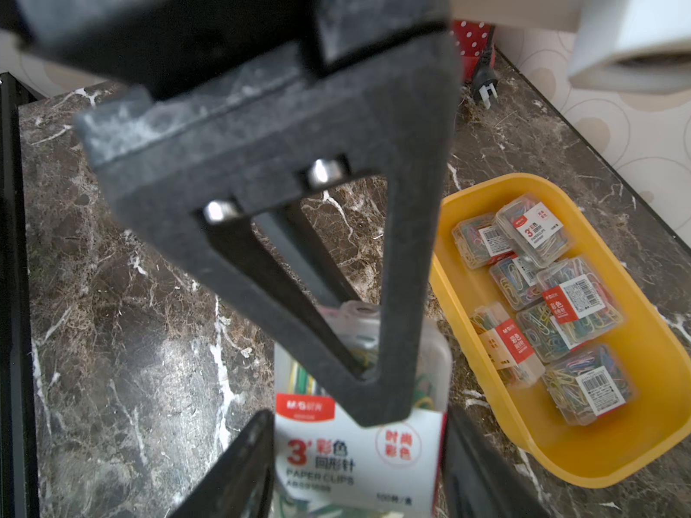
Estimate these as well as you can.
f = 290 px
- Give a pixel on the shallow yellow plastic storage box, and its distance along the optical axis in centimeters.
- (645, 453), 20.3 centimeters
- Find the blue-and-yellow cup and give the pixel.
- The camera can't see the blue-and-yellow cup from here.
